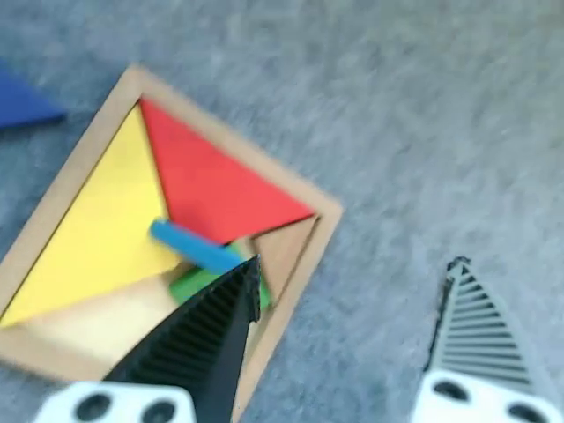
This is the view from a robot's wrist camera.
Could you check if pixel [545, 41] is closer to the camera than 19 cm? Answer yes or no. -> No.
Need depth of pixel [469, 181] from the camera. Report lengths in cm. A rough figure will do. Reply in plain English. -> The camera sees pixel [469, 181] at a depth of 26 cm.
What is the distance between pixel [233, 129] and pixel [545, 41], measured point to point in cm? A rough figure will do. Reply in plain English. -> The straight-line distance between pixel [233, 129] and pixel [545, 41] is 24 cm.
camera to pixel [207, 211] distance pls
Report lengths in cm. A rough figure will do. Reply in plain English. -> From the look of it, pixel [207, 211] is 18 cm from the camera.
Give the depth of pixel [155, 278] relative to the camera. Report lengths in cm. A rough figure will do. Reply in plain English. -> The photo places pixel [155, 278] at a depth of 18 cm.
distance from camera to pixel [435, 375] in cm? A rough figure will do. Reply in plain English. -> The z-distance from the camera to pixel [435, 375] is 8 cm.
Guess how far pixel [233, 129] is from the lens. Report lengths in cm. A rough figure will do. Reply in plain English. -> The depth of pixel [233, 129] is 19 cm.
